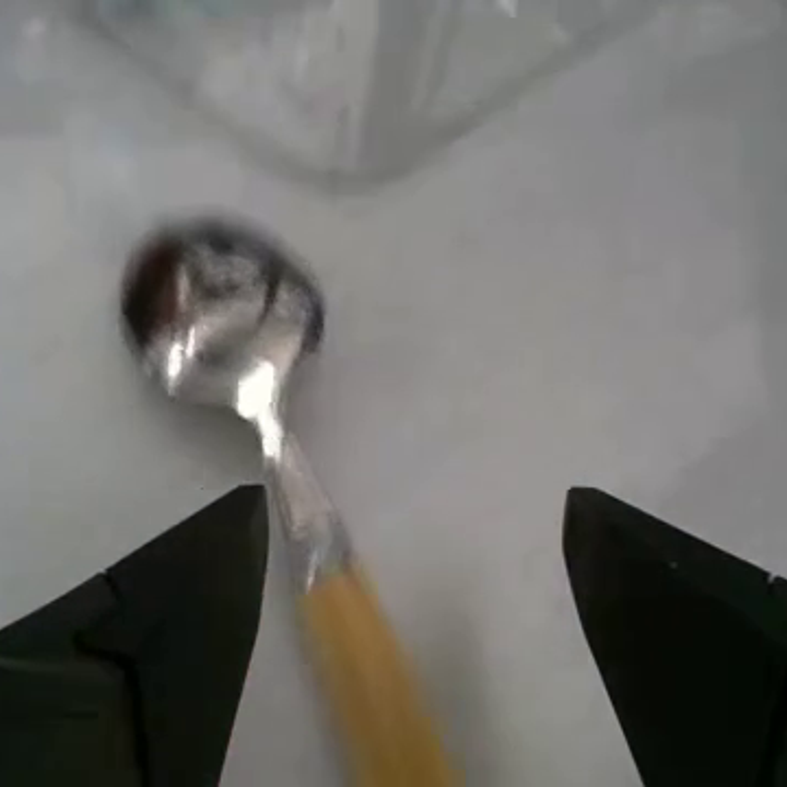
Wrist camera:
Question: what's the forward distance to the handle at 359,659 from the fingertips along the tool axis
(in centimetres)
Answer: 0.9 cm

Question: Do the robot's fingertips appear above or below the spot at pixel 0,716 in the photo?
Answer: above

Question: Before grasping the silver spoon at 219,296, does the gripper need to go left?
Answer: yes

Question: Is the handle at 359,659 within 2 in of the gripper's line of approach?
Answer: yes

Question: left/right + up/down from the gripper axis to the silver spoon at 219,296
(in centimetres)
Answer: left by 4.0 cm, up by 2.1 cm

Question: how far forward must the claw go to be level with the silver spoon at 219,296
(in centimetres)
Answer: 6.1 cm

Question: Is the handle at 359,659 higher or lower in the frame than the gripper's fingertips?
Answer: lower

